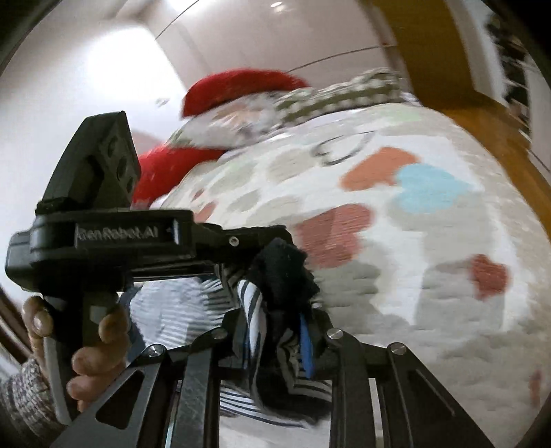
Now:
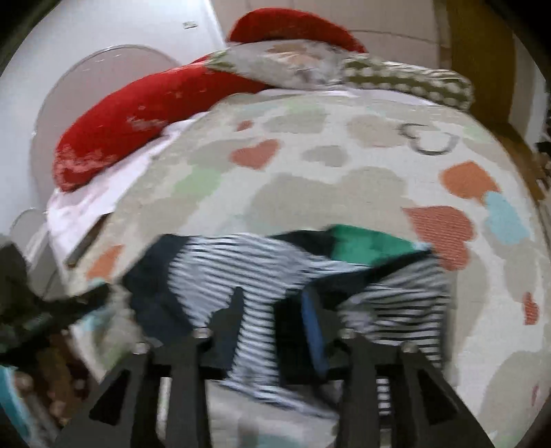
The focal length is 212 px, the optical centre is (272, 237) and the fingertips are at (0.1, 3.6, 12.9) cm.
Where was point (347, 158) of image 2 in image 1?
[259, 198]
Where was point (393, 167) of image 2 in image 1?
[296, 190]
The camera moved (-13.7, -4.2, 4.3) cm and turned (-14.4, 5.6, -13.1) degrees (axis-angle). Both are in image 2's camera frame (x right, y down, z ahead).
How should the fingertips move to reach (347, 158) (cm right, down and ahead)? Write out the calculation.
In image 1: (259, 198)
Lens distortion: too large to triangulate
Estimated depth ≈ 27.7 cm
Right of the camera ≈ 10.9 cm
Down from the camera ≈ -11.3 cm
From the fingertips = (right, down, depth) - fingertips = (10.9, -11.3, 27.7) - (0.1, 3.6, 12.9) = (10.8, -14.9, 14.8) cm
Between the fingers? no
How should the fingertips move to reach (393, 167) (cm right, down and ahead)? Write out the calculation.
In image 1: (296, 190)
Lens distortion: too large to triangulate
Estimated depth ≈ 24.7 cm
Right of the camera ≈ 16.7 cm
Down from the camera ≈ -9.7 cm
From the fingertips = (right, down, depth) - fingertips = (16.7, -9.7, 24.7) - (0.1, 3.6, 12.9) = (16.6, -13.3, 11.8) cm
Between the fingers? no
